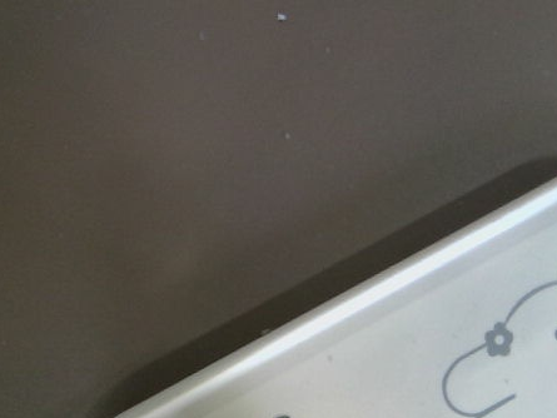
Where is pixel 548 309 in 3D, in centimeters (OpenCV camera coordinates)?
(8.7, 3.3, 18.7)

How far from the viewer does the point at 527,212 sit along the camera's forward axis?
182 mm

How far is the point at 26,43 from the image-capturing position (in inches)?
6.68

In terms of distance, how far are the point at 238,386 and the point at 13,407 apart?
6.7 centimetres

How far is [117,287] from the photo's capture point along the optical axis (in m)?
0.173

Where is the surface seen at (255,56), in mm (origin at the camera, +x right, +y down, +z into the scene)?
(-7, -46, 177)

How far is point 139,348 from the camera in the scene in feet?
0.571

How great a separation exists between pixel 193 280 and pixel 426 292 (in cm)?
7.3

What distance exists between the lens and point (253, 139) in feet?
0.582

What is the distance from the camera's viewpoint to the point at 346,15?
0.180 metres

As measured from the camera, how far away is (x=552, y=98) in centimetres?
18.8

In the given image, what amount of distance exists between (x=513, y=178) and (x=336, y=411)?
0.093 metres

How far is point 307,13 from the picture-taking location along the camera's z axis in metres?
0.179

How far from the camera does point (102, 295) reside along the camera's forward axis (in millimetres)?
173

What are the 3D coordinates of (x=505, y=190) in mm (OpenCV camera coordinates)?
(72, -6, 187)

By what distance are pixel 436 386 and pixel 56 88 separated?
14.7 cm

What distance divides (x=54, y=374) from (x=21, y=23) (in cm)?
10.3

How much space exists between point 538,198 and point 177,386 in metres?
0.123
